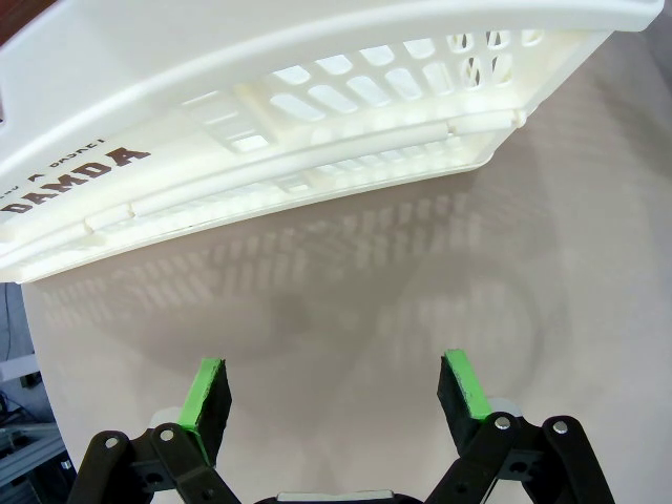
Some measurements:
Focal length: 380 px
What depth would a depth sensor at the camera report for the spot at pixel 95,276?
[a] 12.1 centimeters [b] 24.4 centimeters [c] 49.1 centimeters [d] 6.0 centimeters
b
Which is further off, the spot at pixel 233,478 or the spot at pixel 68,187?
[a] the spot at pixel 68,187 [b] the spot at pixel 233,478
b
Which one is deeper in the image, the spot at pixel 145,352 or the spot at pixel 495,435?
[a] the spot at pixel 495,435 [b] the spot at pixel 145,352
b
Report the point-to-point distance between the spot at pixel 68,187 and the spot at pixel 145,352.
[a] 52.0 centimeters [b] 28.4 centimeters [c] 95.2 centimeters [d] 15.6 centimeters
d
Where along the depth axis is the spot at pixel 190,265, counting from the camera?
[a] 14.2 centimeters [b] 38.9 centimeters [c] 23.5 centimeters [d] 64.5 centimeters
c
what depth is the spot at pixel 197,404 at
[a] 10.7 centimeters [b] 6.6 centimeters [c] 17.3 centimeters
a
